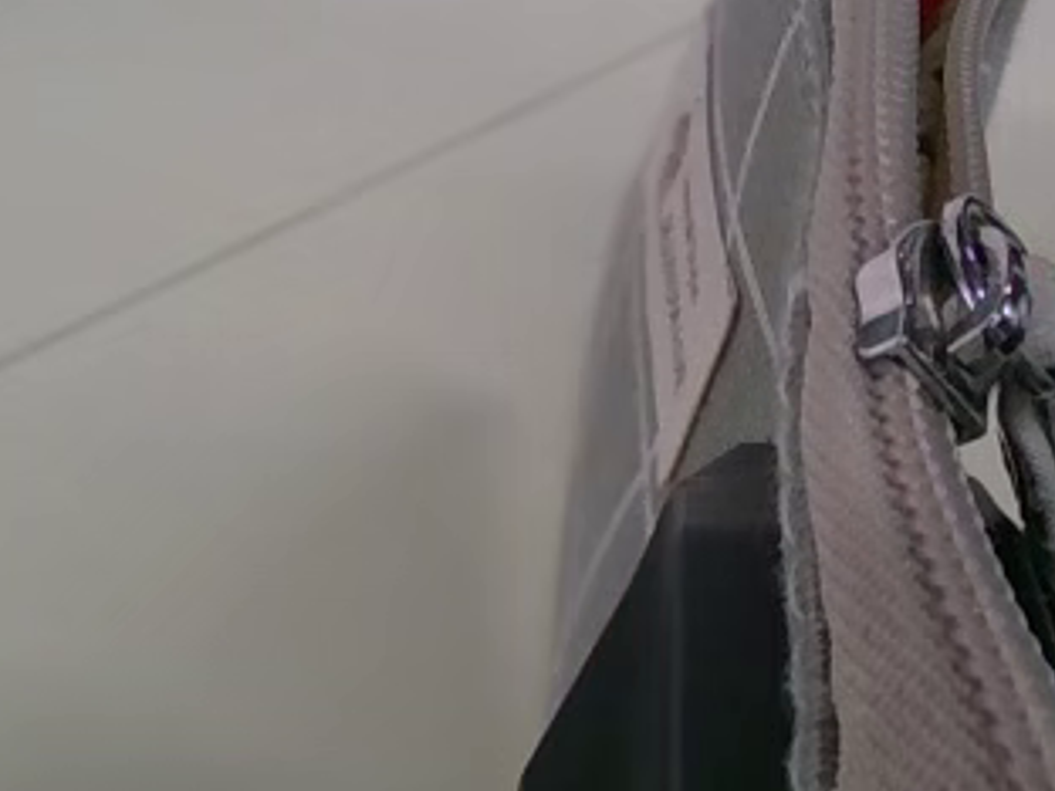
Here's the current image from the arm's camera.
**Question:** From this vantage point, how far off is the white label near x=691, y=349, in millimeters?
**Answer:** The z-distance from the camera to the white label near x=691, y=349 is 123 mm.

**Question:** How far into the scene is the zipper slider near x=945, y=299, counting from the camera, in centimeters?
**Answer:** The camera sees the zipper slider near x=945, y=299 at a depth of 7.6 cm.

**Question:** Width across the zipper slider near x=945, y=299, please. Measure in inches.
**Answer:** Side to side, the width of the zipper slider near x=945, y=299 is about 0.4 in.

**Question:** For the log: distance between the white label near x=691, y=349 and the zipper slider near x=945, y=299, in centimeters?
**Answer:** The direct distance between the white label near x=691, y=349 and the zipper slider near x=945, y=299 works out to 5.0 cm.

